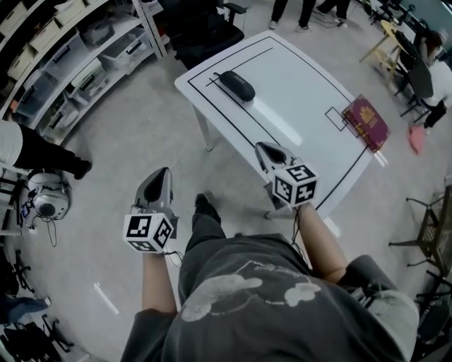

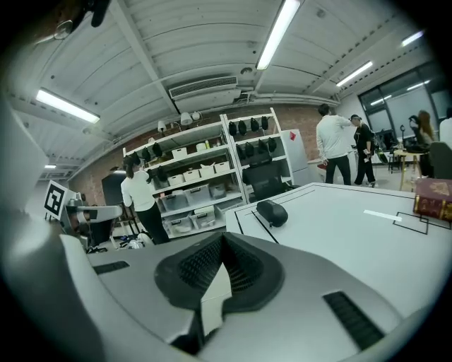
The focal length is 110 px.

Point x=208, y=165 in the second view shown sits 2.4m from the camera.
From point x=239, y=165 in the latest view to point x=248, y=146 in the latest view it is 0.3m.
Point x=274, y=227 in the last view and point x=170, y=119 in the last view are 2.8m apart.
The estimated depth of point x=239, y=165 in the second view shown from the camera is 1.8m.
